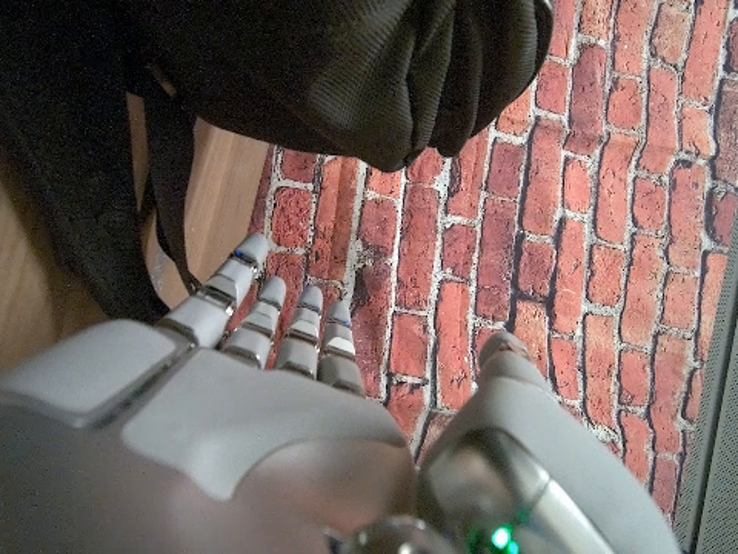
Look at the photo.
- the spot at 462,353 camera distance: 53.2 cm
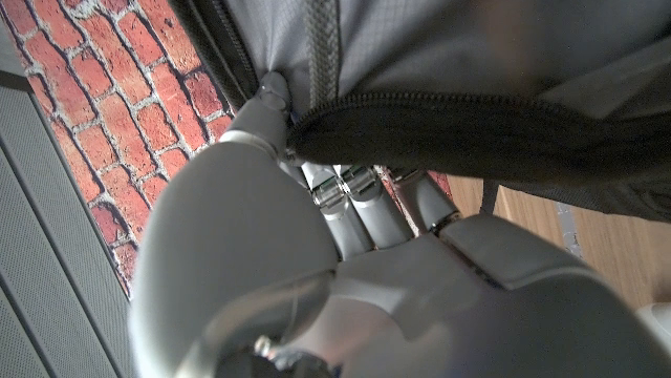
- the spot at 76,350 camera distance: 98.8 cm
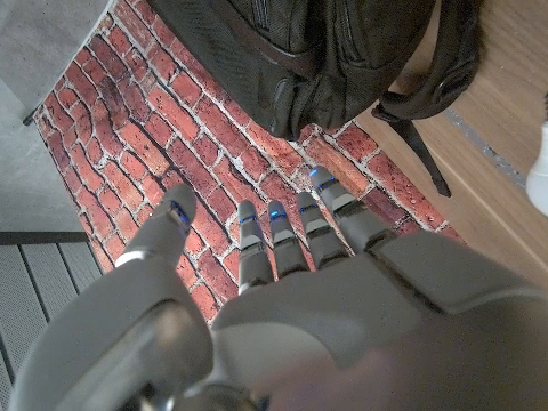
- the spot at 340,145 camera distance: 62.5 cm
